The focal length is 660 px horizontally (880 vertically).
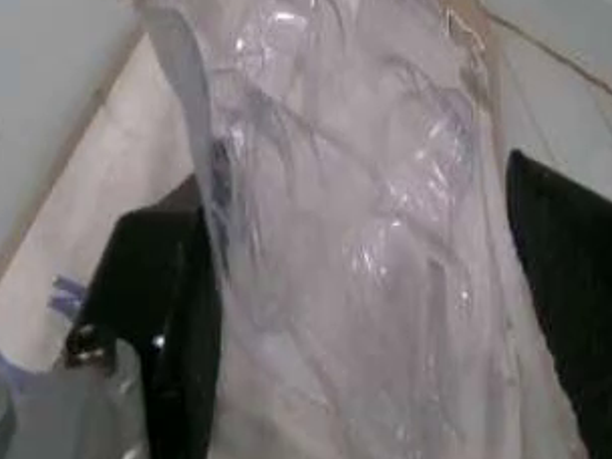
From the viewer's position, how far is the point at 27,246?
0.121m

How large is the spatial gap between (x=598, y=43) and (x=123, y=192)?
0.233 metres

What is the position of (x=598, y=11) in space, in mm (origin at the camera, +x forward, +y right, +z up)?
(309, 141, 79)

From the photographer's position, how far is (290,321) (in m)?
0.133

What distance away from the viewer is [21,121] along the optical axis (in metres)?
0.136

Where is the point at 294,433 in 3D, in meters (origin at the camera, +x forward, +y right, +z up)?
(0.121, -0.002, -0.028)

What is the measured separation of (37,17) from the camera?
0.154m

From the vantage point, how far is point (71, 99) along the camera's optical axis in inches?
5.71

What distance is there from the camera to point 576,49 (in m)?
0.274

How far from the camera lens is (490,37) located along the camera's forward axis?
24.4 centimetres

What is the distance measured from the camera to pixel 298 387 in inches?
4.97

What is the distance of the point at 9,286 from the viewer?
0.378 ft

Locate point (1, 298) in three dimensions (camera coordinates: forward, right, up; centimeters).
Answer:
(11.3, -5.3, -0.9)
